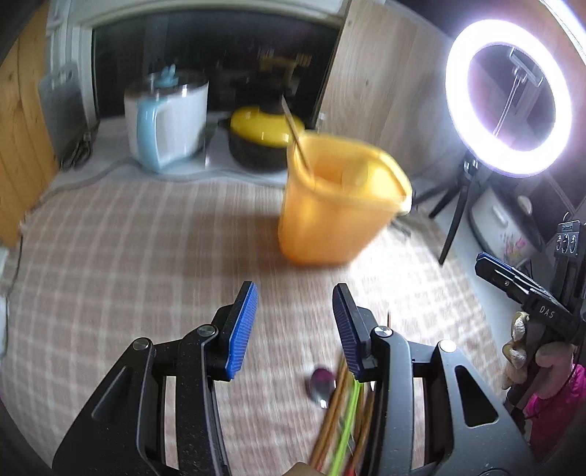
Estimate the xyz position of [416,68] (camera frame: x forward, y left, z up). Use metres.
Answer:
(0.368, -0.287, 0.382)

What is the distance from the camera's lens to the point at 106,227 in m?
0.252

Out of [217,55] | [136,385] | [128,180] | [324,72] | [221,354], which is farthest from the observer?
[324,72]

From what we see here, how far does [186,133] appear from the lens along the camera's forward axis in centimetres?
34.1

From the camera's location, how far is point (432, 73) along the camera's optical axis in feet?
1.226

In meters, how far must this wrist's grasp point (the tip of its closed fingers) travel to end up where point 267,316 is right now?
0.135

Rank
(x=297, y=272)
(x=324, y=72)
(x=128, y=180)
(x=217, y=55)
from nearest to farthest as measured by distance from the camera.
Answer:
(x=297, y=272)
(x=128, y=180)
(x=217, y=55)
(x=324, y=72)

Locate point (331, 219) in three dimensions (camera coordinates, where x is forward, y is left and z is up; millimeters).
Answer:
(225, -38, 12)

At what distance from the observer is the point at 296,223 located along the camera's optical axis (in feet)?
0.800

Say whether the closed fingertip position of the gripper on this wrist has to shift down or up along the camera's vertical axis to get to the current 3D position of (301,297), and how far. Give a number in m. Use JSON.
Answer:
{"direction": "down", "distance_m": 0.047}

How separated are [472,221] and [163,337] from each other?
736 millimetres

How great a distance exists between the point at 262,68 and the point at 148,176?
0.355 metres

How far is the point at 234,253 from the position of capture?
28.9 centimetres

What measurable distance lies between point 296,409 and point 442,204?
0.456 meters

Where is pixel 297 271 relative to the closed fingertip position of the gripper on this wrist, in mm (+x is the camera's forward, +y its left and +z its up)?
(164, -5, -18)

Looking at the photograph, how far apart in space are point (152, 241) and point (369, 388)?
1.093 ft

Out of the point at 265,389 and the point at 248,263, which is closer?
the point at 265,389

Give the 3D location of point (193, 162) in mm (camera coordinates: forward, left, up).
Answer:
(390, 192, 134)

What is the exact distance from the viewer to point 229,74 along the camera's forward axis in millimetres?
429

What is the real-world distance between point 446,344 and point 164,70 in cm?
48.5

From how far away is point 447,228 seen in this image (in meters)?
0.464

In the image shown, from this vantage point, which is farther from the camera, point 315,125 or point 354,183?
point 315,125

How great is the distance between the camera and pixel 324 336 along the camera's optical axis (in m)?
0.246

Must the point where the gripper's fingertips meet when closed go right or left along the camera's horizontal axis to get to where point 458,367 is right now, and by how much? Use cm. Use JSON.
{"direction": "right", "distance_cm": 5.4}

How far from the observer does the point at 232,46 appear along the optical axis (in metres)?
0.370

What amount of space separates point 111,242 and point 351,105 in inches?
20.40

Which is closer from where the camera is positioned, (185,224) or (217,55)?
(185,224)
